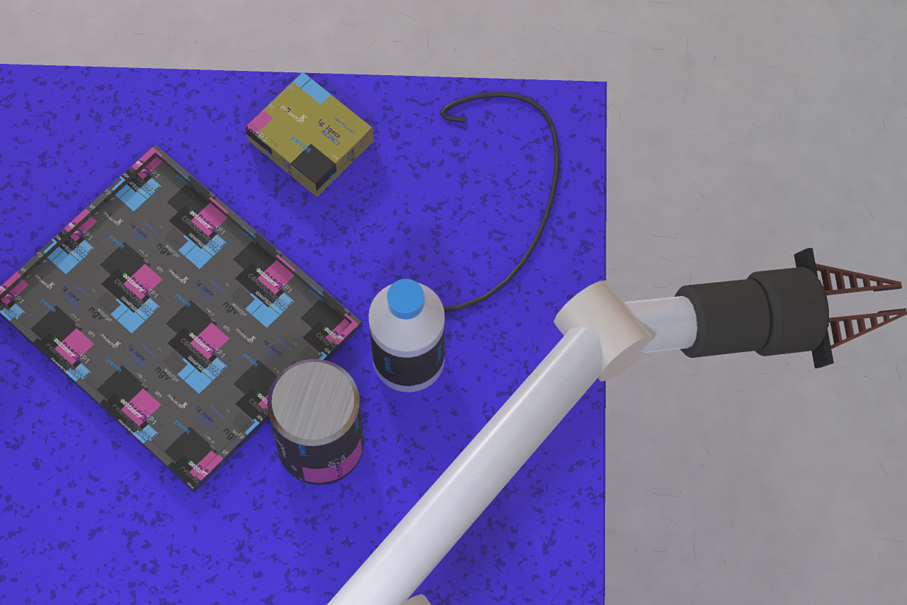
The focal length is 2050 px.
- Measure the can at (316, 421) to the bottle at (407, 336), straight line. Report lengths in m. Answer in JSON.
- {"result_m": 0.10}
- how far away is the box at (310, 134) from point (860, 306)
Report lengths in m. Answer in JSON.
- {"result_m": 1.14}
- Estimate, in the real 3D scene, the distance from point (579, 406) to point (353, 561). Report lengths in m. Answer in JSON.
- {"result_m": 0.23}
